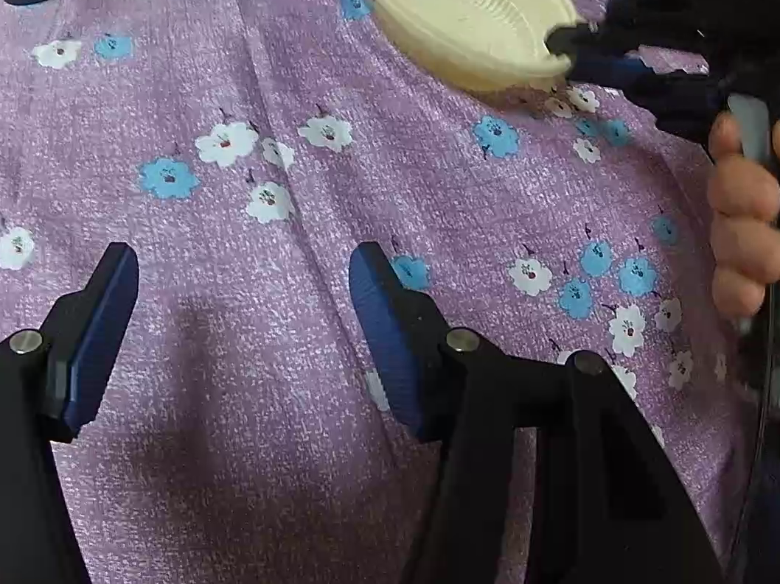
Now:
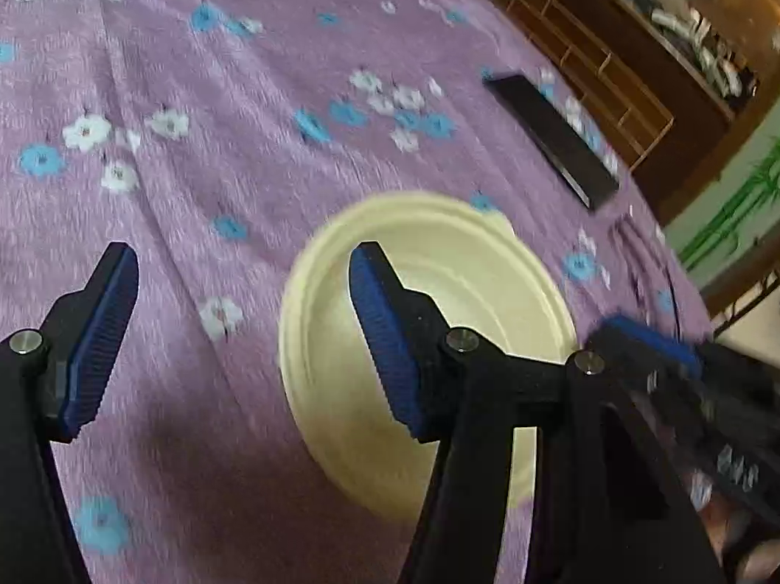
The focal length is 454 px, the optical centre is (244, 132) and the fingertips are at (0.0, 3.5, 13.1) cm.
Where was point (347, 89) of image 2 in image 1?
[523, 89]
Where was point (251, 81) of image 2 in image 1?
[417, 80]
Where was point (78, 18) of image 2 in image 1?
[208, 6]
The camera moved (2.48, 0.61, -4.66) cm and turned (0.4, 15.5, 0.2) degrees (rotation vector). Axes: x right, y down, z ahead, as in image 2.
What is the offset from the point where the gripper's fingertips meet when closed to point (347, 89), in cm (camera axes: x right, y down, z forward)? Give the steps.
Match in image 1: (523, 89)
Lens distortion: too large to triangulate
Depth by eye ≈ 32.4 cm
Right of the camera ≈ 7.5 cm
Down from the camera ≈ -3.2 cm
Offset = (right, down, depth) − fingertips = (7.5, -3.2, 32.4) − (0.0, 3.5, 13.1) = (7.5, -6.7, 19.3) cm
Between the fingers? no
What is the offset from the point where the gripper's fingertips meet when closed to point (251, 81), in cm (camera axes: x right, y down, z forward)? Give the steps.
Match in image 1: (417, 80)
Lens distortion: too large to triangulate
Depth by eye ≈ 29.2 cm
Right of the camera = (x − centre x) × depth / focal length = (251 − 244) × 29.2 / 454 = 0.5 cm
Down from the camera = (y − centre y) × depth / focal length = (81 − 132) × 29.2 / 454 = -3.3 cm
Offset = (right, down, depth) − fingertips = (0.5, -3.3, 29.2) − (0.0, 3.5, 13.1) = (0.5, -6.8, 16.1) cm
Between the fingers? no
